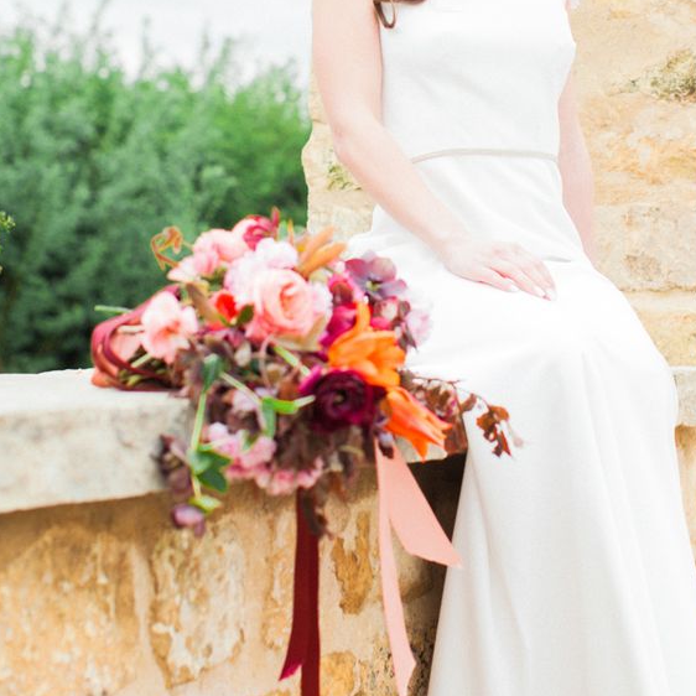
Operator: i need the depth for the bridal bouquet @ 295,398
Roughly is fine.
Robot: 2.91 meters.
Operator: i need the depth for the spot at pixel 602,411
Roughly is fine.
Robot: 3.49 meters.
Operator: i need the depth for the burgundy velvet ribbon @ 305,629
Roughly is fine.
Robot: 3.11 meters.
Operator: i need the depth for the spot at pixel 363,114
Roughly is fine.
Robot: 3.82 meters.
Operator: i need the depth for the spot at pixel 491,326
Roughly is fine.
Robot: 3.57 meters.
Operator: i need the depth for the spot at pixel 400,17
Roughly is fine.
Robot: 3.87 meters.
